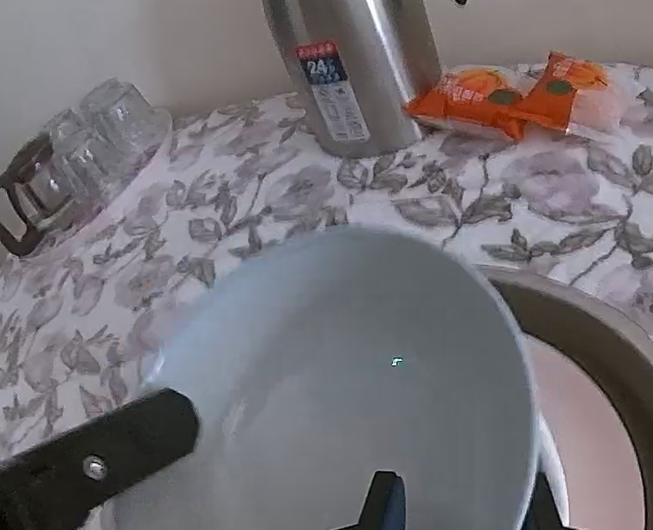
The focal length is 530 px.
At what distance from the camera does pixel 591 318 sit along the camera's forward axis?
205 millimetres

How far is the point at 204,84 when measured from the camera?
2.199ft

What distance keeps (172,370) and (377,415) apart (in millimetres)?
62

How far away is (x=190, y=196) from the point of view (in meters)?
0.537

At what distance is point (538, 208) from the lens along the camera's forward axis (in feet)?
1.117

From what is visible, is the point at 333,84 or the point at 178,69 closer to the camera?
the point at 333,84

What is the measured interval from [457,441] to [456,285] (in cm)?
3.6

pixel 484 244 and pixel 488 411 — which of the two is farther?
pixel 484 244

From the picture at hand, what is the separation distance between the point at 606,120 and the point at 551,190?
0.077 meters

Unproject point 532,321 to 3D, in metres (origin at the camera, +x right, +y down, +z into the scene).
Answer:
(0.091, 0.024, 0.222)

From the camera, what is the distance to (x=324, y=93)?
420 mm

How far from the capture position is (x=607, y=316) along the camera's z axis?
20.2 cm

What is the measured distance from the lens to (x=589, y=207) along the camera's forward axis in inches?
12.82

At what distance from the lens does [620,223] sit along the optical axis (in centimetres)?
30.6

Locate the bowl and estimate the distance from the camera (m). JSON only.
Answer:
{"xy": [344, 421], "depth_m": 0.142}

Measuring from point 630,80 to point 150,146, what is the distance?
541 millimetres

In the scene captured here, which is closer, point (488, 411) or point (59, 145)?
point (488, 411)

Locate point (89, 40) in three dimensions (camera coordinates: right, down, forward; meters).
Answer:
(-0.357, -0.328, 0.662)
